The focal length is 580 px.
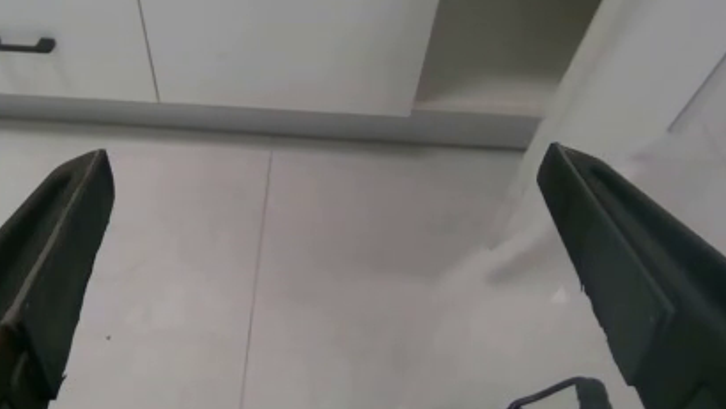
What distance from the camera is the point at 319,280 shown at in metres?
0.83

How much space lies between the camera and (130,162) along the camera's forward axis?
2.970ft

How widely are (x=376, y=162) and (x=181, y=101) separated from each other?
0.33 meters

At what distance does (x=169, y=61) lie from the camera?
2.606ft

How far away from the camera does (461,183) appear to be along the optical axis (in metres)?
0.97

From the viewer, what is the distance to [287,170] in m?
0.94

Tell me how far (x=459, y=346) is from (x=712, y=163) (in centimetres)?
42.2

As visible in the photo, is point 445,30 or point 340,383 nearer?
point 340,383

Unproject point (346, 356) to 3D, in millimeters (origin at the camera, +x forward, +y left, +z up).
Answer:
(769, 25, -199)

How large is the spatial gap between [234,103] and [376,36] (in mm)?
235

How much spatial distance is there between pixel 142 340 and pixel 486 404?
446 mm

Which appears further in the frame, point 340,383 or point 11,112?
point 11,112

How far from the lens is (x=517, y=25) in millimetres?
1048

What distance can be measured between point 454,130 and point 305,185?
0.27 metres

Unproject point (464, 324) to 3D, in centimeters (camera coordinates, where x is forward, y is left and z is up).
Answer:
(82.3, -13.5, -16.4)

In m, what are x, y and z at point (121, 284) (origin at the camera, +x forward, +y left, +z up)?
(0.779, 0.338, -0.112)

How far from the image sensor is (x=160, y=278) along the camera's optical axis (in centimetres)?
79.4

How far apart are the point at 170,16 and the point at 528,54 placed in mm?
586

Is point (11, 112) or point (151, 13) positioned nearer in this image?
point (151, 13)

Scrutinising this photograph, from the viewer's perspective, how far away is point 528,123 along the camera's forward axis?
99.6cm

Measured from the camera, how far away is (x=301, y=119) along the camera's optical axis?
0.96m
